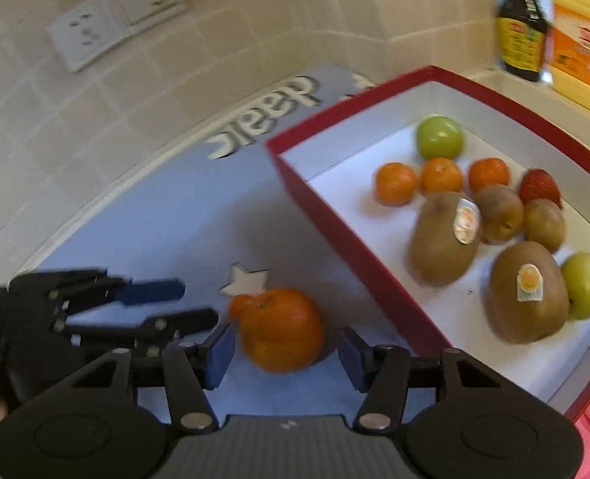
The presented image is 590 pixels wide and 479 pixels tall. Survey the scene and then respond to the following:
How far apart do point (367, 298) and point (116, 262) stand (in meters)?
0.286

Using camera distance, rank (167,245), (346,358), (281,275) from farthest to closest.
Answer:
1. (167,245)
2. (281,275)
3. (346,358)

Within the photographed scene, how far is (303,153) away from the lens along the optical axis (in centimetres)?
28.4

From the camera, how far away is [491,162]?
20.6 cm

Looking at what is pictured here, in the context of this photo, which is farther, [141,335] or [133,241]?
[133,241]

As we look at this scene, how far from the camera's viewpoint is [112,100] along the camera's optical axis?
1.063ft

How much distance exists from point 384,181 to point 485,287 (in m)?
0.118

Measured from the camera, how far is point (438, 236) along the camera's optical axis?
17.6 centimetres

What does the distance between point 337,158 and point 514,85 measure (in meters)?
0.337

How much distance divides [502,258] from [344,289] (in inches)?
4.61

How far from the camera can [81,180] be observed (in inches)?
14.23

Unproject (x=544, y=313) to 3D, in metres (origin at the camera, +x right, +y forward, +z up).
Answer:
(0.140, 0.124, -0.039)

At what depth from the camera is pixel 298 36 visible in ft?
1.292

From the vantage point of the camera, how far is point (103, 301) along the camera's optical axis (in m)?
0.186

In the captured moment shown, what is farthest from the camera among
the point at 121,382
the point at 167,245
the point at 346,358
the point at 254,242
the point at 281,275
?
the point at 167,245

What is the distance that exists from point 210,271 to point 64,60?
338 mm

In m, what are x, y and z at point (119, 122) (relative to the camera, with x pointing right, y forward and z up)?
(-0.241, 0.348, 0.167)

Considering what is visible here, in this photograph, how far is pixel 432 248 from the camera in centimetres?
17.8

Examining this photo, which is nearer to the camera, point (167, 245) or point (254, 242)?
point (254, 242)

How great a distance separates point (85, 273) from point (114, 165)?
0.261 meters

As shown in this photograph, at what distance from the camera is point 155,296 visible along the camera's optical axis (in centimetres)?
21.3

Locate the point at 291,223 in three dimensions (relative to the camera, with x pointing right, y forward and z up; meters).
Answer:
(-0.003, 0.280, 0.014)

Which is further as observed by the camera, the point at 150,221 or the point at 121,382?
the point at 150,221
